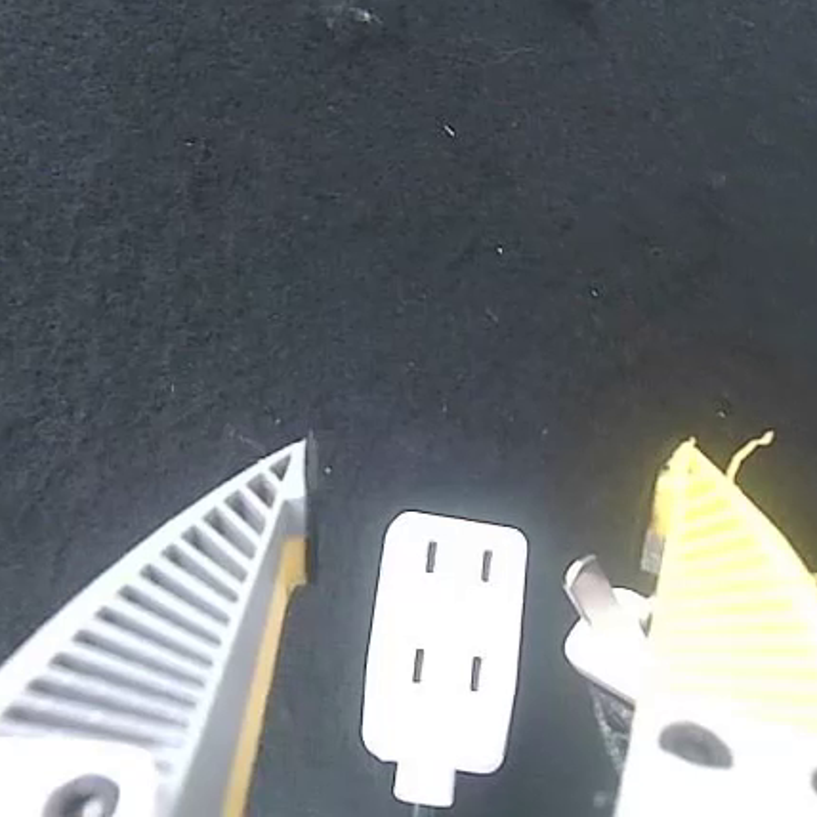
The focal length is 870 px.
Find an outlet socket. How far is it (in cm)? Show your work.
Position in the image: (445, 646)
Opposite edges: (367, 651), (518, 672)
Apparent span = sqrt((518 - 367)**2 + (672 - 651)**2) = 152 px
Physical span ~ 3.1 cm
Depth = focal length * physical span / apparent span = 870 * 3.1 / 152 = 17.7 cm
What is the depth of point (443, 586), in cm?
18.1
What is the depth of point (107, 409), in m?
0.20
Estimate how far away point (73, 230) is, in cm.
22.3
